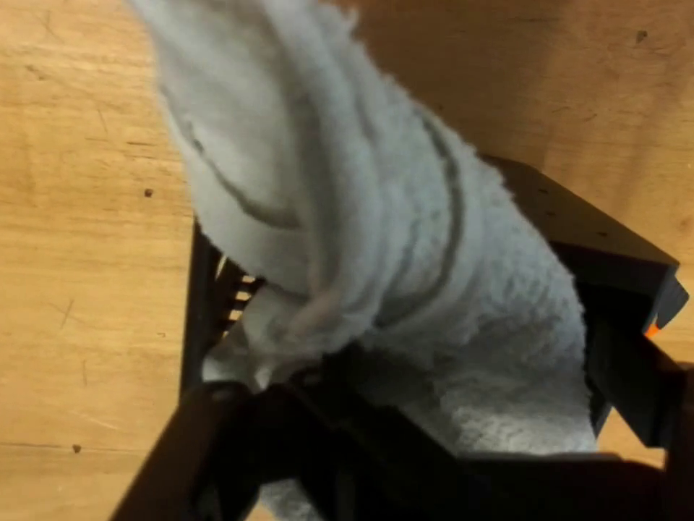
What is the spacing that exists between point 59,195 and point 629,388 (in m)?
0.262

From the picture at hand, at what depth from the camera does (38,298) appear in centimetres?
29.2

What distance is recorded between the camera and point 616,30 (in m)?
0.245

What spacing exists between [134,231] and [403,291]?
0.196m

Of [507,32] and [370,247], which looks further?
[507,32]

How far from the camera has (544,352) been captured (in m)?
0.138

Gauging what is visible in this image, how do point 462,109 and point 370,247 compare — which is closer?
point 370,247

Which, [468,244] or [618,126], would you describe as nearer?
[468,244]

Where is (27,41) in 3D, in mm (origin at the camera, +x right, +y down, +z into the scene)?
(-140, -96, 242)

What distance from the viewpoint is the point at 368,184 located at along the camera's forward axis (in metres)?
0.118

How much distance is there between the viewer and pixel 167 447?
9.6 centimetres

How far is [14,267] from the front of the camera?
0.285 meters

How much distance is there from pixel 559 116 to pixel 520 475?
0.217 metres

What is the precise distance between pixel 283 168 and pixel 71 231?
20.1 cm

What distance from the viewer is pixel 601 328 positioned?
0.503 feet

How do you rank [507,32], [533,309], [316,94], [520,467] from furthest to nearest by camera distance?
[507,32] > [533,309] > [316,94] > [520,467]

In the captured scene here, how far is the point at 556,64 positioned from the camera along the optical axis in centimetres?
25.0

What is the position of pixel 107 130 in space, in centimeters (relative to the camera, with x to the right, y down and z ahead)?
(-11.3, -6.1, 25.8)

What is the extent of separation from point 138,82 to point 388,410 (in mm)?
213

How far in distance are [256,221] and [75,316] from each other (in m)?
0.215

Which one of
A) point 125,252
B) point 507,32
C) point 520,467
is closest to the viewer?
point 520,467

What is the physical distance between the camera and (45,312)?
295 mm

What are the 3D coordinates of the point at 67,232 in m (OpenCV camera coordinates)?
(-0.141, -0.014, 0.278)
